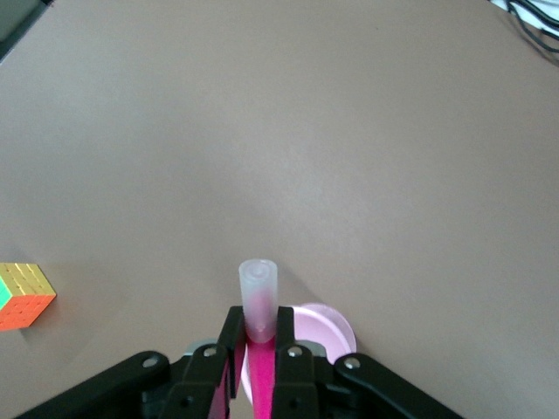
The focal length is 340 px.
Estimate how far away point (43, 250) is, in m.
0.453
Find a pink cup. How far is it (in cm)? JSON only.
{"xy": [330, 325], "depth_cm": 24.1}
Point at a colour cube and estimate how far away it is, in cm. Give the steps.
Pixel: (25, 295)
Endpoints: (28, 264), (28, 326)
Apparent span = 326 - 264 = 62 px
True span ~ 7.9 cm
Distance = focal length * true span / apparent span = 340 * 7.9 / 62 = 43.3 cm
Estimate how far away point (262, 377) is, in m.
0.156
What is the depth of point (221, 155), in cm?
40.4
